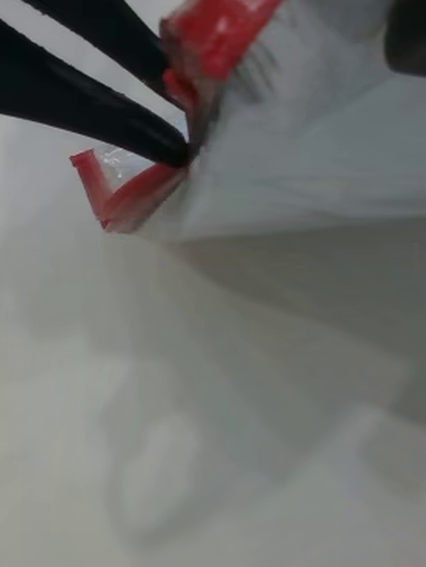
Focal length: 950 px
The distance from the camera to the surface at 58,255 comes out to 39.8 cm.
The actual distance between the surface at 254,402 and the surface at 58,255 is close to 12.2 cm.
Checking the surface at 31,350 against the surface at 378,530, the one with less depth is the surface at 378,530.
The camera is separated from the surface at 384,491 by 28.1 cm.
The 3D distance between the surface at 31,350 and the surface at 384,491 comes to 16.4 cm.
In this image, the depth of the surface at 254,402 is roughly 31.9 cm.
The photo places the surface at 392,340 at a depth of 30.2 cm.
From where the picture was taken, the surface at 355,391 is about 30.1 cm away.
